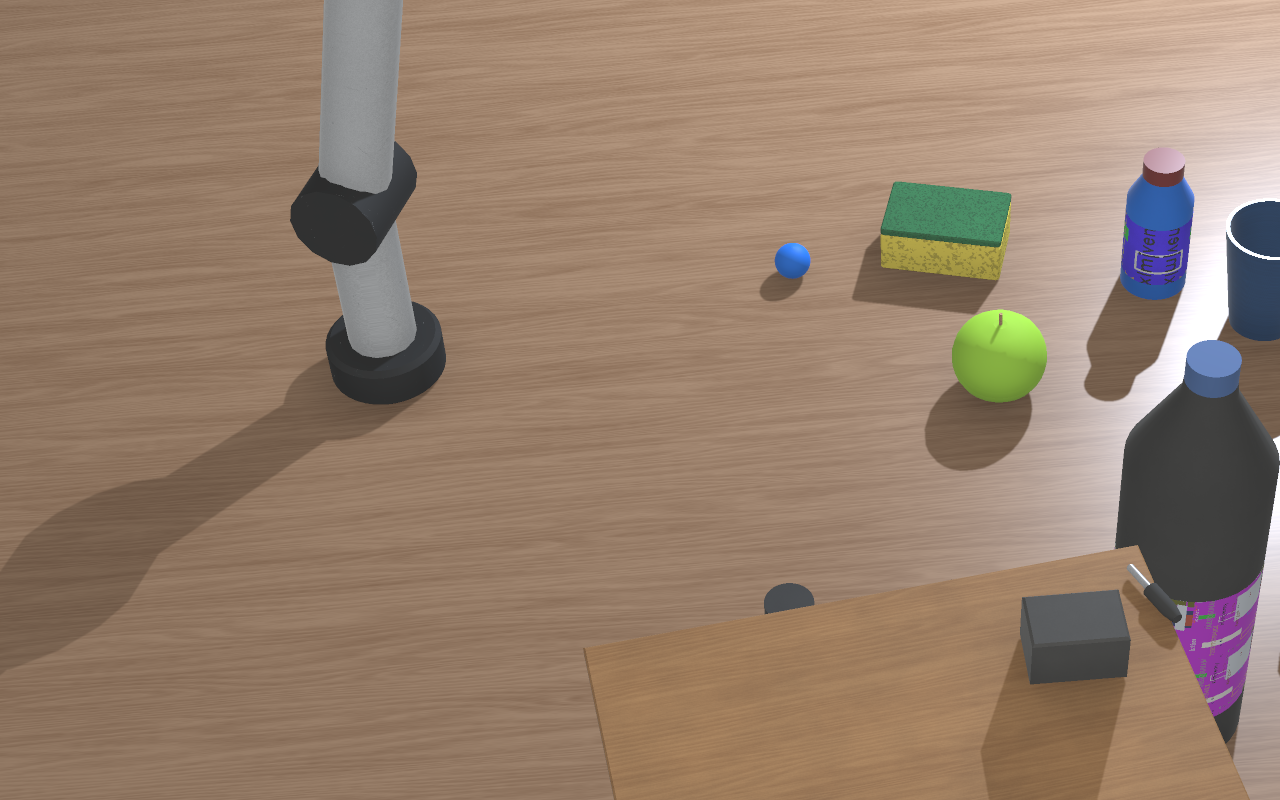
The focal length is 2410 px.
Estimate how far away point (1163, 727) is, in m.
1.159
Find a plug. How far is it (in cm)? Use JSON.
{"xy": [1157, 596], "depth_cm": 120.6}
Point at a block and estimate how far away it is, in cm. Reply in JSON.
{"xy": [1074, 637], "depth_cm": 116.3}
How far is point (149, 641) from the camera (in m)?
1.657
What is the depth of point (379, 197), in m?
1.686
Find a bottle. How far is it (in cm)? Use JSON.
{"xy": [1157, 227], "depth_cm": 177.3}
